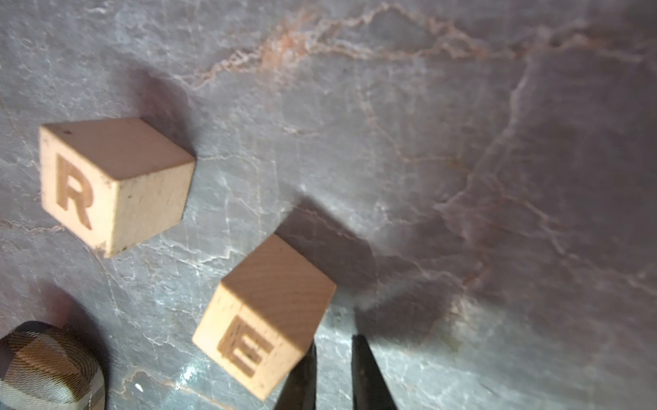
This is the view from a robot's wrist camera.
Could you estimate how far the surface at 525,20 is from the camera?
0.057 m
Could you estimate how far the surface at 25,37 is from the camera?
0.108 m
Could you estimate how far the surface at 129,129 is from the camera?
0.093 m
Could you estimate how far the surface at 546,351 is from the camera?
0.079 m
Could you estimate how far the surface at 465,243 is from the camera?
0.077 m
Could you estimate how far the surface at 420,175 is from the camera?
0.075 m
